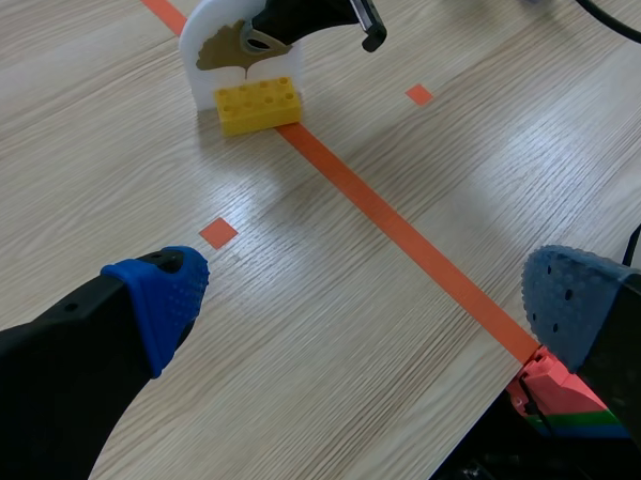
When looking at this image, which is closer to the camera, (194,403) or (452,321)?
(194,403)

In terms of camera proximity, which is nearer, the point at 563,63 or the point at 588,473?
the point at 588,473

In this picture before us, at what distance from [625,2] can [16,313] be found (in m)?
0.628

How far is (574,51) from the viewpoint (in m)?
0.407

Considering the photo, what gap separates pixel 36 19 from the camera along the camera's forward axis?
0.379 meters

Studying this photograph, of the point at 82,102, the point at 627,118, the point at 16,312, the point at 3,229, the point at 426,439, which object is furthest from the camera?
the point at 627,118

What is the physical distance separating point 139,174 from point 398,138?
20.4 cm

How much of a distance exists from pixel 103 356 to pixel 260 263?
0.214m

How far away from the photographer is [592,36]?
1.371 feet

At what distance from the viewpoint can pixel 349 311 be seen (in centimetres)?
28.0

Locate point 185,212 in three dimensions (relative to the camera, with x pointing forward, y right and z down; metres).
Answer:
(0.305, -0.097, -0.020)

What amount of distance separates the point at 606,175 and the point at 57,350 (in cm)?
39.9

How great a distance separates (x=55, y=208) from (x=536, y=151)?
0.377 metres

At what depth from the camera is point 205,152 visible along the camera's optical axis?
0.328 metres

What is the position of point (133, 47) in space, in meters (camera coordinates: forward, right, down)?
(0.371, -0.163, -0.168)

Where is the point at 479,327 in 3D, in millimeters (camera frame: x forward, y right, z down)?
(279, 108, 59)

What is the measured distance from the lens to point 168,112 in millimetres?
343

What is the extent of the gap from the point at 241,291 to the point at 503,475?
205mm

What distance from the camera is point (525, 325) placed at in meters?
0.282

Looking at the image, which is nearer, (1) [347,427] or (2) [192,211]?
(1) [347,427]

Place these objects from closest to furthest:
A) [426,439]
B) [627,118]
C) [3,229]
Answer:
[426,439] → [3,229] → [627,118]

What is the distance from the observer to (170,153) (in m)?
0.326

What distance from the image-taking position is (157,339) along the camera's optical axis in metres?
0.092
